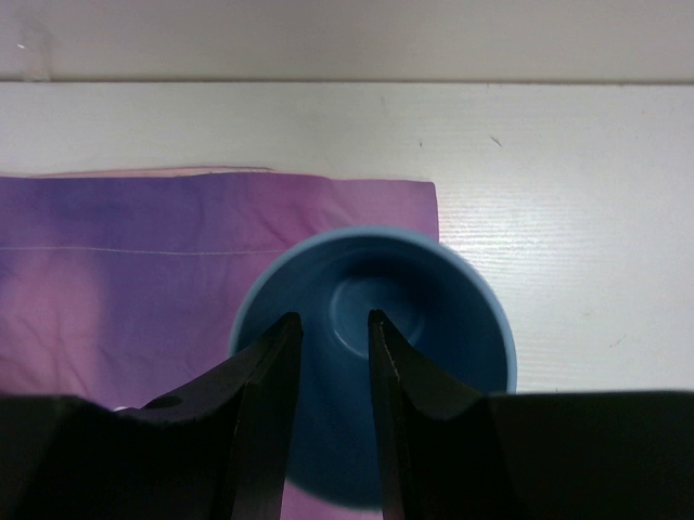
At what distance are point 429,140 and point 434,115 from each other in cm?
1.6

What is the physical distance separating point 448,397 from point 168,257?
0.222 meters

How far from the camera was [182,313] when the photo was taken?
254mm

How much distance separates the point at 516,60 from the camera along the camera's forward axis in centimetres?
23.9

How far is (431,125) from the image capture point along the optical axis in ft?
0.857

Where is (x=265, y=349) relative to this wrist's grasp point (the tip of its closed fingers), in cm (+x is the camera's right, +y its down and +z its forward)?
(-1.5, 0.2, -4.4)

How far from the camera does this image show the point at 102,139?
26.6 centimetres

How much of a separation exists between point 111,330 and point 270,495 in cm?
20.4

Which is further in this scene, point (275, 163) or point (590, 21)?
point (275, 163)

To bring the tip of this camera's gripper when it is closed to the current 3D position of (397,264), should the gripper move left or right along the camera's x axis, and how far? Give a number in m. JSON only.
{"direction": "right", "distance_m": 0.029}

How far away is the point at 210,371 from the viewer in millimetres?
92

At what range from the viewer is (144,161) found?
10.43 inches

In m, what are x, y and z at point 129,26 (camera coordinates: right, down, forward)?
(-0.111, -0.120, 0.214)

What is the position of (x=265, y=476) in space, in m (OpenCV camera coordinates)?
(-0.017, 0.043, 0.086)

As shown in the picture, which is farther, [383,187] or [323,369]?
[383,187]

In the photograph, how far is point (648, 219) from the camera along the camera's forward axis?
256mm

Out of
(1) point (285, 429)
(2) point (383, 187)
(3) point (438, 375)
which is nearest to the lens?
(3) point (438, 375)

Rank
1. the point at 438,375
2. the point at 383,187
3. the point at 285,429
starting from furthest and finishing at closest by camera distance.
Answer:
the point at 383,187 > the point at 285,429 > the point at 438,375

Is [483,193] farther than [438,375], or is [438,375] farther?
[483,193]

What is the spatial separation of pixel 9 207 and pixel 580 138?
35.4 centimetres

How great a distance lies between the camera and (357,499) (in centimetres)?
13.0

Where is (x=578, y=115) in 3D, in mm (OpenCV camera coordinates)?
(141, -91, 260)

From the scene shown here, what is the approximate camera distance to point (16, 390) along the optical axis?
0.839ft

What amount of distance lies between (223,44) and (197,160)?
0.228 feet

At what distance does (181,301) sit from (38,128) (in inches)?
5.74

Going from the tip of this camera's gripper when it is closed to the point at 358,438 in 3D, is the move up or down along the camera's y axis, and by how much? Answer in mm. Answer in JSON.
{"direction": "down", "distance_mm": 49}

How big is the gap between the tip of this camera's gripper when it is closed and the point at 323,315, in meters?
0.071
